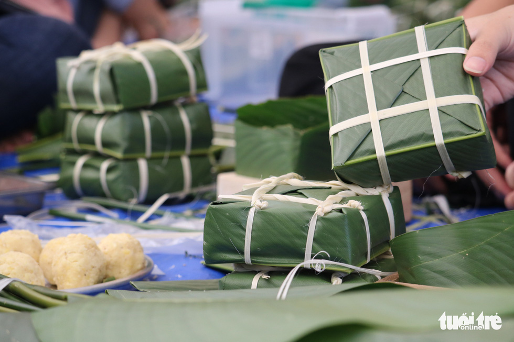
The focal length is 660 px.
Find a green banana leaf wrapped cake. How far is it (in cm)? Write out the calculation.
Location: (301, 223)
Endpoints: (203, 230), (403, 219)
Size in pixels = sqrt((403 - 203)^2 + (230 - 219)^2) = 200 px
Actual size ≈ 15.9 cm
Distance from the camera = focal length * actual size / size in pixels = 660 * 15.9 / 200 = 52.5 cm
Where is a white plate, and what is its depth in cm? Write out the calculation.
Location: (115, 282)
Endpoints: (62, 290), (153, 267)
Size in pixels = sqrt((153 - 62)^2 + (290 - 267)^2) = 94 px
Actual size ≈ 8.0 cm
Distance from the camera = focal length * actual size / size in pixels = 660 * 8.0 / 94 = 56.2 cm
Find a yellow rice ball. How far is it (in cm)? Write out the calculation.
Location: (77, 263)
Endpoints: (59, 289), (93, 240)
Size in pixels = sqrt((93 - 59)^2 + (289 - 240)^2) = 60 px
Actual size ≈ 5.1 cm
Distance from the camera = focal length * actual size / size in pixels = 660 * 5.1 / 60 = 56.1 cm
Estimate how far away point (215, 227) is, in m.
0.54
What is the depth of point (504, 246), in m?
0.48
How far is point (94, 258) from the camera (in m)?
0.57
